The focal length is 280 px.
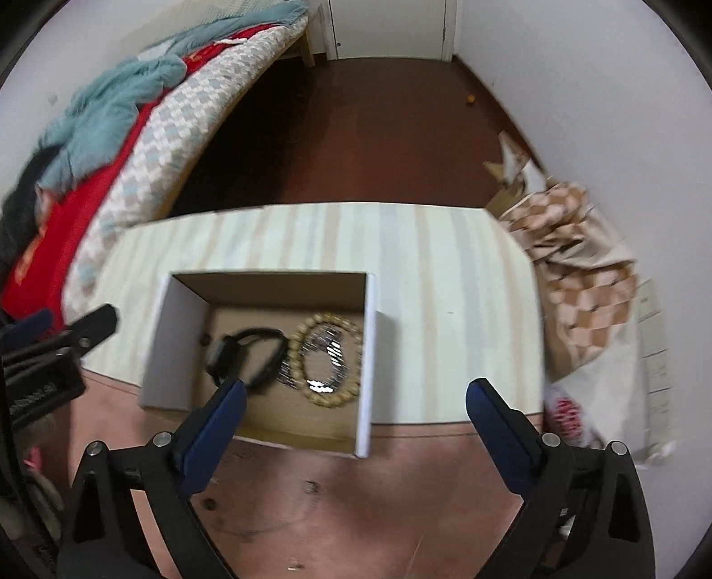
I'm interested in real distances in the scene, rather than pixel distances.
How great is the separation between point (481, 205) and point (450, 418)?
33.30 inches

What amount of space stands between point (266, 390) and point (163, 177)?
0.471 m

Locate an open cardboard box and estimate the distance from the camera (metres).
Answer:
(159, 348), 0.186 metres

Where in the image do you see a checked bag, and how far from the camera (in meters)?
[578,285], 0.490 meters

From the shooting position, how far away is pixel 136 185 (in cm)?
37.5

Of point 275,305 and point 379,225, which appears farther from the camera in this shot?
point 379,225

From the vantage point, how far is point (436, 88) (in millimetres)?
1257

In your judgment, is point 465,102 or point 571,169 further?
point 465,102

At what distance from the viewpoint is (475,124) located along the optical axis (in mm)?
1073

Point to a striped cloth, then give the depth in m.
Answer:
(448, 289), 0.250 m

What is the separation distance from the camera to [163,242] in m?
0.310

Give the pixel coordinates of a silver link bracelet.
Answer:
[333, 348]

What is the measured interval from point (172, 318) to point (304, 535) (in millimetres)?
223

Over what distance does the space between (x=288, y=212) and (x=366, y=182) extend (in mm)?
690

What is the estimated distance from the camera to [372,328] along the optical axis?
0.557 feet

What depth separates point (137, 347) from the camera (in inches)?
9.77

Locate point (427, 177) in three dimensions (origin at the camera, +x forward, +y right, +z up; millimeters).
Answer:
(919, 258, 404)

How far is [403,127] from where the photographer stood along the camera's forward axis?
1.065m

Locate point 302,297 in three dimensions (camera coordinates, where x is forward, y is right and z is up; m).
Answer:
(0.227, -0.044, -0.006)

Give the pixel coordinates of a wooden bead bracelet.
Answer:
(329,398)

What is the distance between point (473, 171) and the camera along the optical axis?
0.929 meters

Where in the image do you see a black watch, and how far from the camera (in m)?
(250, 357), 0.236 m

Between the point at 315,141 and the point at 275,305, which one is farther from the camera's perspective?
the point at 315,141
